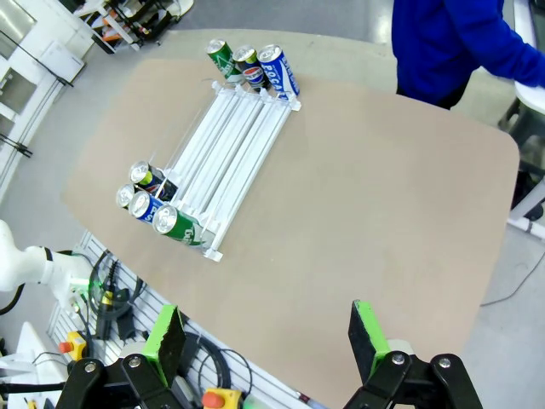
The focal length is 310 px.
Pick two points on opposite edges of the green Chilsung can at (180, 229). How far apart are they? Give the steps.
Real size ≈ 4.6 cm
Edges: (175, 239), (189, 217)
Size in the image = √((189 − 175)² + (239 − 217)²) = 26 px
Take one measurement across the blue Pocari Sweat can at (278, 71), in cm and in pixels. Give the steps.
Real size ≈ 5.0 cm
Edges: (268, 77), (290, 66)
Size in the image = √((290 − 268)² + (77 − 66)²) = 25 px
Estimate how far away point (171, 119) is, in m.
0.79
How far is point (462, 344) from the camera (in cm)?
40.5
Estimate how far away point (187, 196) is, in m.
0.68
